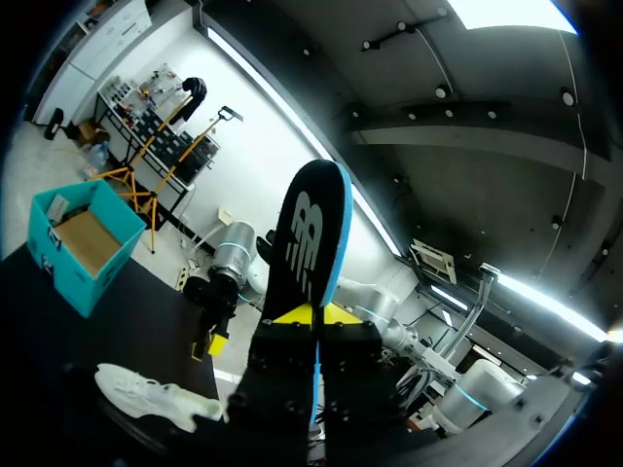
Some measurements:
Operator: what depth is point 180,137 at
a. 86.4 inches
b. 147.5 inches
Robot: a. 86.4 inches
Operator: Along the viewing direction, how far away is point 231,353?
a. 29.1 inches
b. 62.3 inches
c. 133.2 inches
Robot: b. 62.3 inches
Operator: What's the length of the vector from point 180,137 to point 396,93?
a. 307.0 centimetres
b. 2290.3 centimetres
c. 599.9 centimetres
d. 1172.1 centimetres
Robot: a. 307.0 centimetres
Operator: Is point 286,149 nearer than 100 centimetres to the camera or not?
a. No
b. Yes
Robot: a. No
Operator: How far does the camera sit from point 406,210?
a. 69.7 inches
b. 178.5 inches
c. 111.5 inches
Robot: b. 178.5 inches
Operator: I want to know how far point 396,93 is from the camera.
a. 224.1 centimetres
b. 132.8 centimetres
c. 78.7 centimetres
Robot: a. 224.1 centimetres
